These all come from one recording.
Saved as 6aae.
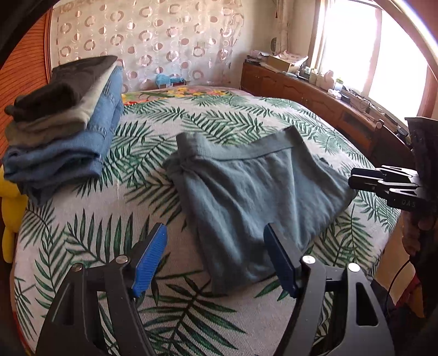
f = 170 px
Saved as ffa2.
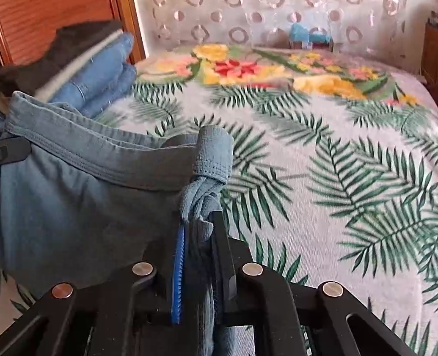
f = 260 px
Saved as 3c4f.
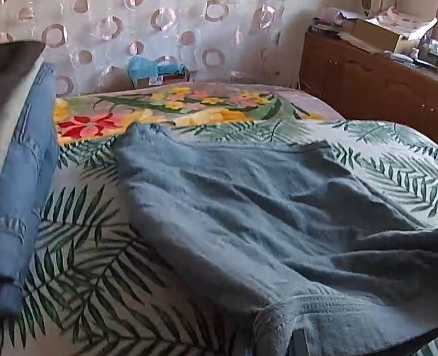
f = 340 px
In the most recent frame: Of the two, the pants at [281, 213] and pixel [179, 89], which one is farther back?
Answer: Pixel [179, 89]
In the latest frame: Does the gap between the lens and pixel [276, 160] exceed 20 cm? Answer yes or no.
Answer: Yes
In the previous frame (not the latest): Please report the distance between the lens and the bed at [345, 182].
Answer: ~26.4 cm
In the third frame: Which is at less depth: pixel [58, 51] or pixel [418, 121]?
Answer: Pixel [418, 121]
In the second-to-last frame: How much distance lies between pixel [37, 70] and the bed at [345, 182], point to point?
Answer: ~43.9 cm
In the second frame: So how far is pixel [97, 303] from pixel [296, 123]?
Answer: ~33.2 cm
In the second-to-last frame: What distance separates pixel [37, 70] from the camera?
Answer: ~32.3 cm
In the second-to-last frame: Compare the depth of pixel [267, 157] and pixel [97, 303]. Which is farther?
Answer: Pixel [267, 157]
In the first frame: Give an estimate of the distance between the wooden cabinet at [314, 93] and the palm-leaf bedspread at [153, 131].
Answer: ~150.5 cm
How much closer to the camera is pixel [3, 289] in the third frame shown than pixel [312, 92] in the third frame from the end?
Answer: 98.8 cm
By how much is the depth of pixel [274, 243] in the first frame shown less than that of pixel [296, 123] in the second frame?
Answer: 25.6 cm
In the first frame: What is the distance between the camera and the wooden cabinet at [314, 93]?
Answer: ~114.2 cm
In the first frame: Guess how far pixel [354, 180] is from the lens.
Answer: ~15.0 cm
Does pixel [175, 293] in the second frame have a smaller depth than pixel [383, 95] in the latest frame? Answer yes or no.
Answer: Yes
